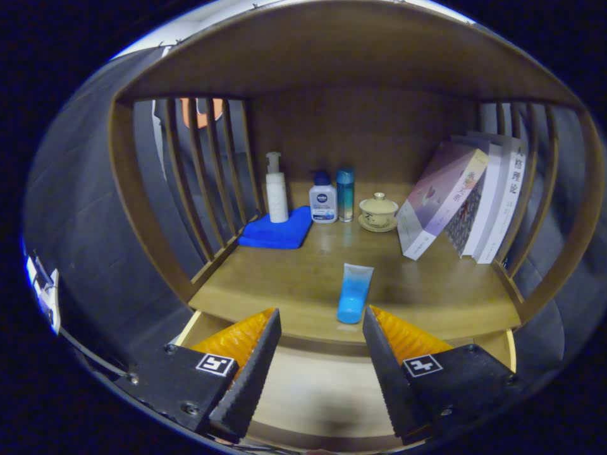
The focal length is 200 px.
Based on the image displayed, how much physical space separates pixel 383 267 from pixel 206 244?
1.007ft

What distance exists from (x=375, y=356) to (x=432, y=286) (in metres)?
0.213

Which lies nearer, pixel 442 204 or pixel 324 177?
pixel 442 204

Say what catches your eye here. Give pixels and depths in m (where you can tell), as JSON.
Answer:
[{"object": "folded blue cloth", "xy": [277, 233], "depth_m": 0.401}, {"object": "wooden countertop", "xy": [295, 284], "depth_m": 0.296}, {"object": "pulled-out drawer", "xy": [321, 392]}, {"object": "blue tube", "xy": [353, 294], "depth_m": 0.230}, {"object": "small white bottle", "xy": [322, 198], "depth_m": 0.428}, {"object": "white pump bottle", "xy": [276, 189], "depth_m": 0.445}]

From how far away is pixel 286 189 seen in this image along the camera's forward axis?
19.64 inches

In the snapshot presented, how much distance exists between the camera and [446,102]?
0.265 m

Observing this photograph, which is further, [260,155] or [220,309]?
[260,155]

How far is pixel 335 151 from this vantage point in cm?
41.5

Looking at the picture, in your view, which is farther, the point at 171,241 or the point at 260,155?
the point at 171,241

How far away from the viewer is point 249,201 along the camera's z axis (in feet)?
1.585

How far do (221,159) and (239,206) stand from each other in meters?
0.128

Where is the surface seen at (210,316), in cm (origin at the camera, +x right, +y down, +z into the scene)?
(-16.6, 17.3, 29.1)

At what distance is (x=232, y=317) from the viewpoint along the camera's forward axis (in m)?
0.245

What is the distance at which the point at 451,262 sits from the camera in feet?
0.915

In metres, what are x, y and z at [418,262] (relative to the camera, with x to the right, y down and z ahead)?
(0.191, 0.068, 0.297)

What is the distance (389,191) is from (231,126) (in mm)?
394

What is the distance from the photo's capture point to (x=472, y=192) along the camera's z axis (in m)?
0.260

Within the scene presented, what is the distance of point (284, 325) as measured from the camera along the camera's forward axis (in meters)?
0.228
